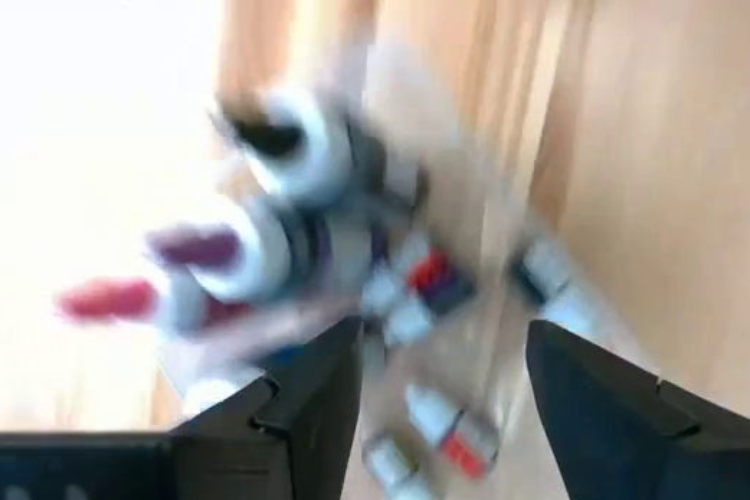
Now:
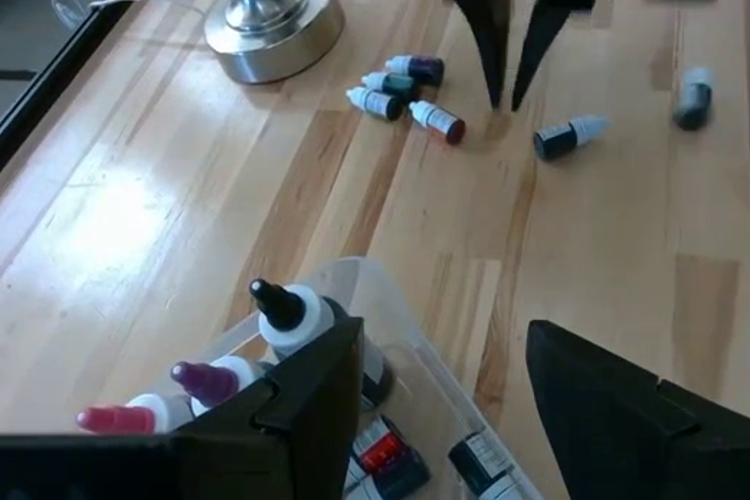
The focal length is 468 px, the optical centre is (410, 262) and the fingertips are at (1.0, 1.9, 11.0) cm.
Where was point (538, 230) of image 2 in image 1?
out of view
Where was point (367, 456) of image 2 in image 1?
[410, 274]
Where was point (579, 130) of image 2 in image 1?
out of view
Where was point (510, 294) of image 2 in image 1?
[579, 53]
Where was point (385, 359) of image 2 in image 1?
[417, 161]
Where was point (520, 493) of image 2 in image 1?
[587, 301]
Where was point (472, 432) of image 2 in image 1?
[531, 243]
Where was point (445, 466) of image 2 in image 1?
[497, 277]
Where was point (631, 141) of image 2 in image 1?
out of view
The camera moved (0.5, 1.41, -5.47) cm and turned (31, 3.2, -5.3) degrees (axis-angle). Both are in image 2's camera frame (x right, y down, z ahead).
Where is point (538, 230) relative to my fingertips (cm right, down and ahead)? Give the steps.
Same point in image 1: out of view, so can't triangulate
Depth ~ 28.8 cm
Right of the camera = (x - centre x) * depth / focal length = (538 - 410) * 28.8 / 468 = 7.9 cm
Down from the camera = (y - centre y) * depth / focal length = (230 - 262) * 28.8 / 468 = -2.0 cm
From the fingertips = (right, down, depth) - fingertips = (7.9, -2.0, 28.8) - (1.0, 1.9, 11.0) = (6.9, -3.9, 17.8) cm
Between the fingers? no
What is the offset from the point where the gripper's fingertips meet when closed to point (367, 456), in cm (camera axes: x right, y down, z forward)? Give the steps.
Same point in image 1: (410, 274)
Lens distortion: small
Corrected for the turn = (410, 274) rotated by (-31, -3.2, 5.3) degrees = (366, 558)
Shift in y = 558 - 456 = 102 px
Pixels from centre = 558 - 262 = 296 px
Depth = (focal length * move down - pixels from centre * move ahead) / shift = (468 * 1.41 - 296 * (-5.47)) / 102 = (659.88 - (-1619.12)) / 102 = 2279 / 102 = 22.3 cm
Right of the camera = (x - centre x) * depth / focal length = (367 - 410) * 22.3 / 468 = -2.0 cm
Down from the camera = (y - centre y) * depth / focal length = (456 - 262) * 22.3 / 468 = 9.2 cm
From the fingertips = (right, down, depth) - fingertips = (-2.0, 9.2, 22.3) - (1.0, 1.9, 11.0) = (-3.0, 7.3, 11.3) cm
Between the fingers? no
